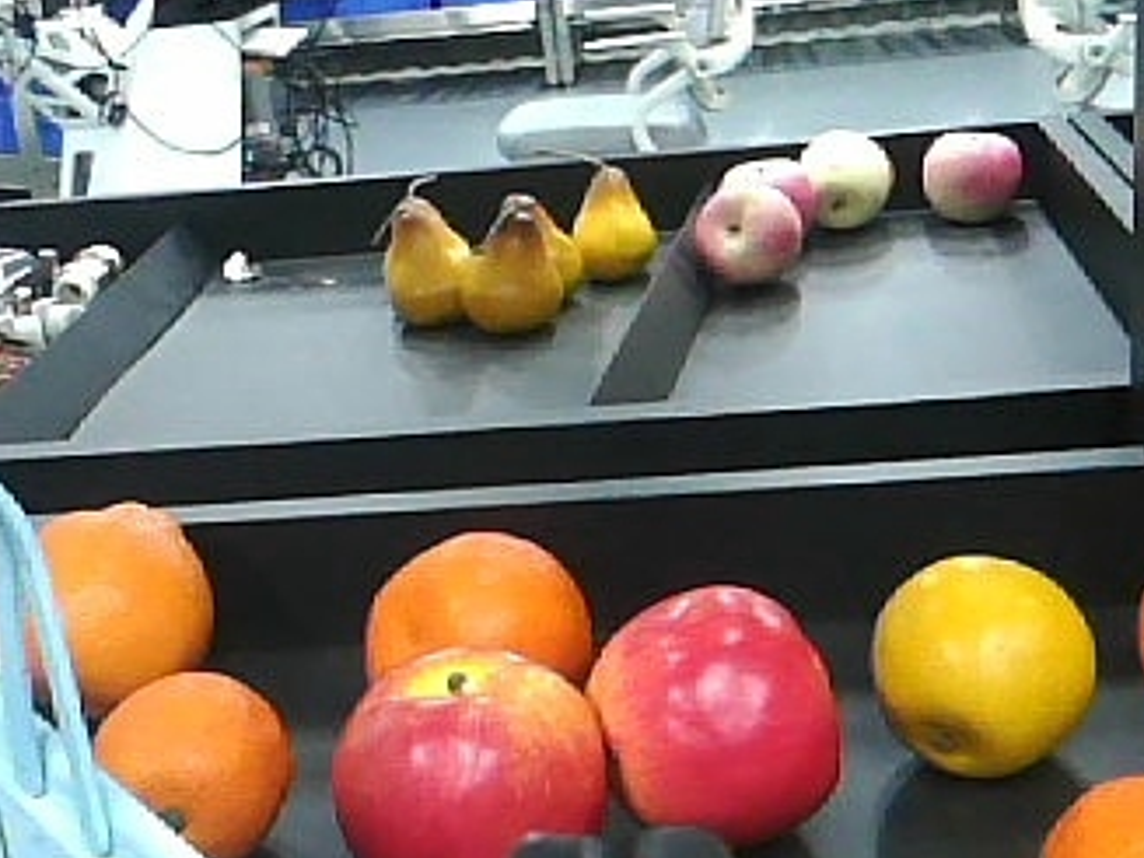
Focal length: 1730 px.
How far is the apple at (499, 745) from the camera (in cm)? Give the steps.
Physical size ≈ 9.4 cm
Edge pixels: (355, 853), (577, 688)
Apparent size = sqrt((577 - 355)^2 + (853 - 688)^2) = 277 px
Distance = focal length * physical size / apparent size = 1730 * 9.4 / 277 = 58.7 cm
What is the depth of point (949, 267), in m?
1.37
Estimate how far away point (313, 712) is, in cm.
78.4
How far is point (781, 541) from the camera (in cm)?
80.5
